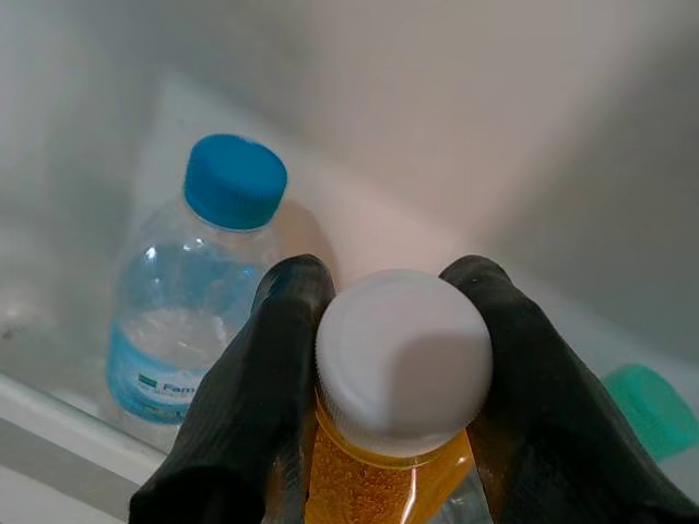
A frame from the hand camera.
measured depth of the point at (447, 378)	0.068 m
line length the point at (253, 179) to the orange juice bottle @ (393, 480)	0.088 m
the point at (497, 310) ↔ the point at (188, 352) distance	0.113 m
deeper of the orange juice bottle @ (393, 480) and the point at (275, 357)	the orange juice bottle @ (393, 480)
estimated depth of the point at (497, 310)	0.077 m
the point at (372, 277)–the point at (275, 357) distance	0.025 m
